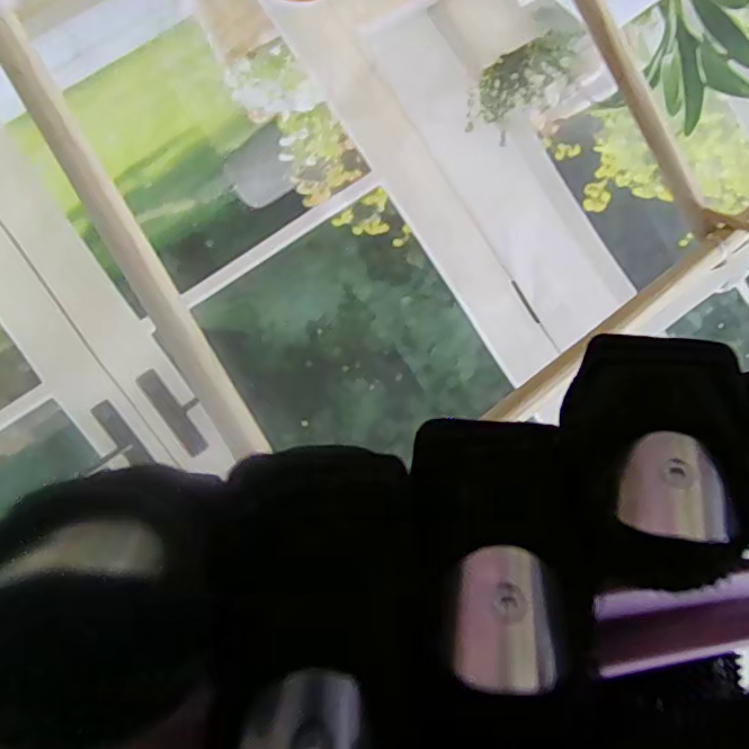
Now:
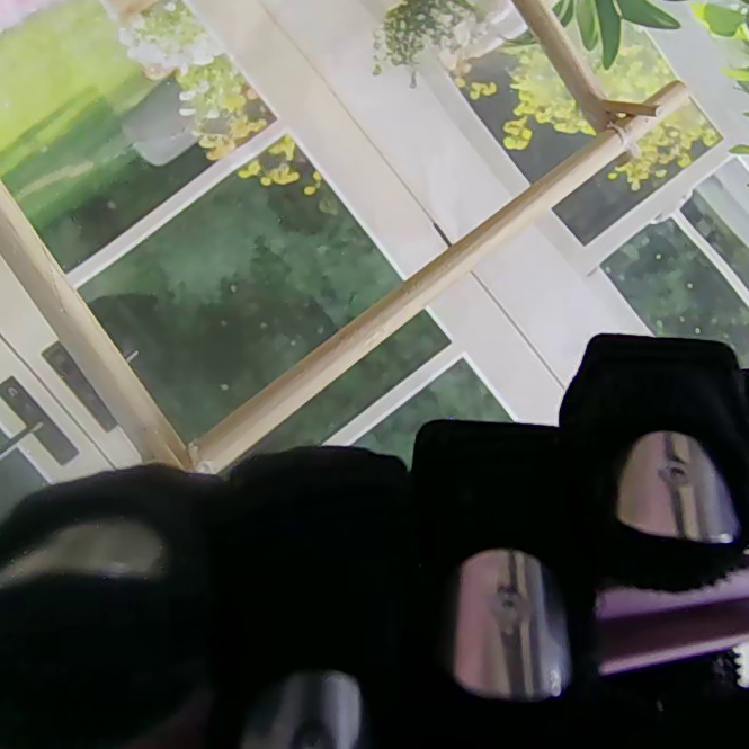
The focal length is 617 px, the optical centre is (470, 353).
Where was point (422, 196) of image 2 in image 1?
[503, 252]
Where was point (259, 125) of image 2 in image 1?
[354, 175]
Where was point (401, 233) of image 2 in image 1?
[481, 289]
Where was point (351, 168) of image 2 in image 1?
[438, 223]
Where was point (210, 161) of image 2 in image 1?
[305, 207]
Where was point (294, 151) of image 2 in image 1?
[386, 203]
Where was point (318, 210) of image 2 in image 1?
[404, 262]
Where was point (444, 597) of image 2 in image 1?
on the gripper
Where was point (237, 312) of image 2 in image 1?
[321, 354]
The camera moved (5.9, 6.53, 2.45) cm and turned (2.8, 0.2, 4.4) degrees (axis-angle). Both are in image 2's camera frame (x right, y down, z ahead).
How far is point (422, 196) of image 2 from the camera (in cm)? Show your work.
Same point in image 1: (503, 252)
Lens distortion: small
Corrected for the turn = (503, 252) rotated by (-2.8, -0.2, -4.4) degrees = (494, 281)
Shift in y = 281 - 196 = 85 px
Pixels from centre = 281 - 353 = -72 px
Depth = (focal length · move down - pixels from centre · move ahead) / shift = (617 · 6.53 - (-72) · 2.45) / 85 = (4029.01 - (-176.4)) / 85 = 4205.41 / 85 = 49.5 cm
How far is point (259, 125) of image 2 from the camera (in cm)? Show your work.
Same point in image 1: (354, 175)
Lens distortion: small
Corrected for the turn = (354, 175) rotated by (-2.8, -0.2, -4.4) degrees = (341, 216)
Shift in y = 216 - 125 = 91 px
Pixels from centre = 216 - 353 = -137 px
Depth = (focal length · move down - pixels from centre · move ahead) / shift = (617 · 6.53 - (-137) · 2.45) / 91 = (4029.01 - (-335.65)) / 91 = 4364.66 / 91 = 48.0 cm
